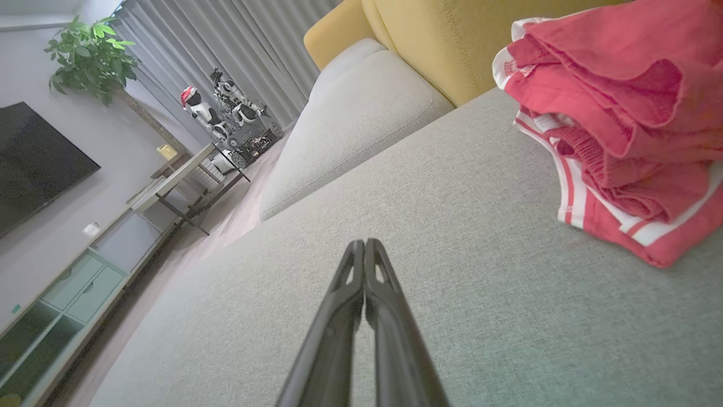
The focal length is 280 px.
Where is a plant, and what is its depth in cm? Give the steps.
Position in the image: (90, 57)
Endpoints: (57, 91), (116, 37)
Apparent size = sqrt((116 - 57)^2 + (91 - 37)^2) = 80 px
Real size: about 76.2 cm
Depth = focal length * real size / apparent size = 280 * 76.2 / 80 = 266.7 cm
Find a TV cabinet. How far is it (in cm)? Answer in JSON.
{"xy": [73, 288], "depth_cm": 174.9}
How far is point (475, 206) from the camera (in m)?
0.240
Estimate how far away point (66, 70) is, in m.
2.426
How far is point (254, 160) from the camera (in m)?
3.248
